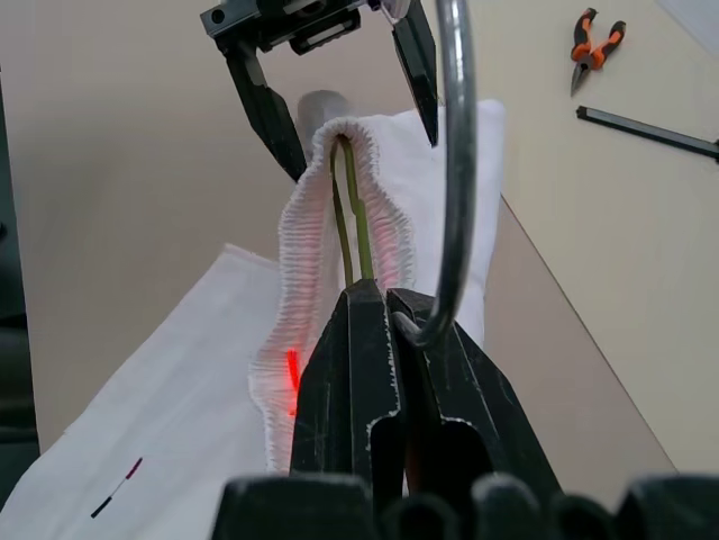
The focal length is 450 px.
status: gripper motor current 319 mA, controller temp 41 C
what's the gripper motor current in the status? The gripper motor current is 319 mA.
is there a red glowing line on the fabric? Yes, there's a bright red line on the ribbed edge.
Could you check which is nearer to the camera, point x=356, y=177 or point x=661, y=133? point x=356, y=177
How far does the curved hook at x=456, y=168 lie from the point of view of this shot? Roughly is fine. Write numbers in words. sixty-three millimetres
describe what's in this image A black gripper and a curved metal rod are over white fabric with a ribbed, open edge, with another black gripper-like part at the top and pliers off to the right on a pale surface.
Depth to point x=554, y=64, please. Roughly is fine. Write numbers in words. four hundred eighty-nine millimetres
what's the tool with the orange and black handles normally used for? Pliers like that are used for gripping, bending or cutting things such as wire.
